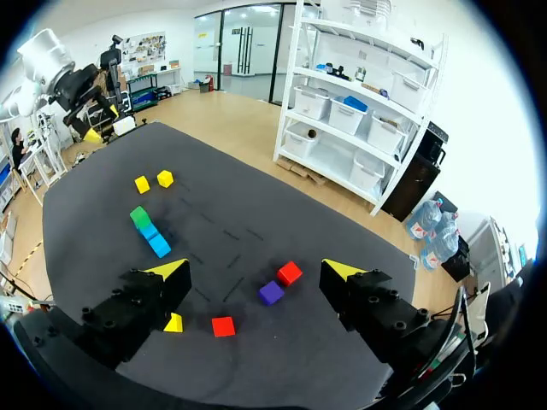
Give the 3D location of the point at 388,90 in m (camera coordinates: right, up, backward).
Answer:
(1.118, 0.967, -1.084)

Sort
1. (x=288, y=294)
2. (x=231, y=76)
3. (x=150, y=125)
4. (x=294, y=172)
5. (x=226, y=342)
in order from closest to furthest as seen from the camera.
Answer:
1. (x=226, y=342)
2. (x=288, y=294)
3. (x=150, y=125)
4. (x=294, y=172)
5. (x=231, y=76)

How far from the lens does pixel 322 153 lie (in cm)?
168.9

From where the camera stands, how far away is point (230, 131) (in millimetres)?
2133

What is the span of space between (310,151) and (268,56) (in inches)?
90.46

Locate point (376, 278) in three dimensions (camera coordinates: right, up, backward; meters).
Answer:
(0.054, -0.038, -0.067)

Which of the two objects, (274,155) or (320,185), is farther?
(274,155)

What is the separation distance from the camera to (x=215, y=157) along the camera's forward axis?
54.2 centimetres

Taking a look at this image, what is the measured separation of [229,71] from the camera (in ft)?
9.983

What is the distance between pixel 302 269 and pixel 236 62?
3889 millimetres

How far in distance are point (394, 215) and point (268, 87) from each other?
2.954 meters

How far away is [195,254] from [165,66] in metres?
3.774

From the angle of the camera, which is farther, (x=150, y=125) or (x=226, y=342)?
(x=150, y=125)

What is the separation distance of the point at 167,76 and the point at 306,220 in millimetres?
3956

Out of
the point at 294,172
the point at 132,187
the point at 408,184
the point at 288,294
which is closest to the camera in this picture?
the point at 288,294

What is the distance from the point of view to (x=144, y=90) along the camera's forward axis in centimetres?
224.9

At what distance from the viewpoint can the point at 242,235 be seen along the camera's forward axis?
36.4 cm

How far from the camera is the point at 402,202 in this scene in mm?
1284

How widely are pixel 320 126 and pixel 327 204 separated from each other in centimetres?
64.6

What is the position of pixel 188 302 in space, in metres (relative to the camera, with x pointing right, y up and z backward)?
(-0.125, -0.177, -0.253)

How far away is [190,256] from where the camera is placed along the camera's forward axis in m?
0.315

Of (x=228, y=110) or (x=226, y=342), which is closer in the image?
(x=226, y=342)

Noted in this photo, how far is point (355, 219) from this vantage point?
4.497 ft
